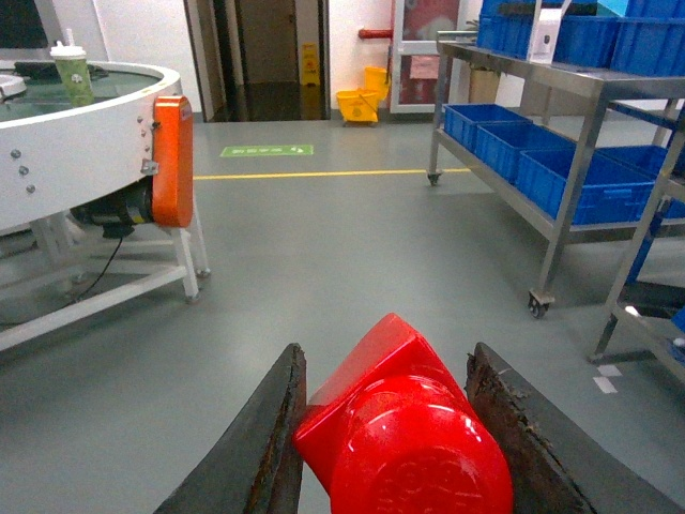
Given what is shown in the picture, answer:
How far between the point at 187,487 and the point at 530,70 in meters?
1.955

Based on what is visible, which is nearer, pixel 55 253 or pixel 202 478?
pixel 202 478

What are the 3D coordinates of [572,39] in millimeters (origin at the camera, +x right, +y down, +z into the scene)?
(924, -946, 1764)

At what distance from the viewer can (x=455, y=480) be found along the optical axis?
0.065m

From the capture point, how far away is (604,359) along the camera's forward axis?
5.098ft

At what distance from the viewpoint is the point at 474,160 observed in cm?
224.2

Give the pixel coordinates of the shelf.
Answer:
[557, 129]

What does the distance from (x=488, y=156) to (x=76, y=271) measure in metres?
1.950

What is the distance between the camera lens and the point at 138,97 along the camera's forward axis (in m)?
1.339

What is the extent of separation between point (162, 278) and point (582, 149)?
158.8 centimetres

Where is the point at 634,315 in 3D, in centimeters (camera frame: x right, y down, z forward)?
(88.8, 14.7, 133.0)

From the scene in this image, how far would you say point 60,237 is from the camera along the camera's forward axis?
177.6 cm

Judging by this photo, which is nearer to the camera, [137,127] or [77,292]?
[137,127]

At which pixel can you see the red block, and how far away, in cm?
(401,429), 6.7 cm

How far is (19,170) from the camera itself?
106.2cm

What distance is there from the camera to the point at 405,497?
6.4 cm

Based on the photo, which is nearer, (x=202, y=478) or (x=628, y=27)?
(x=202, y=478)

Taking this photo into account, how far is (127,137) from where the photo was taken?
4.298 ft
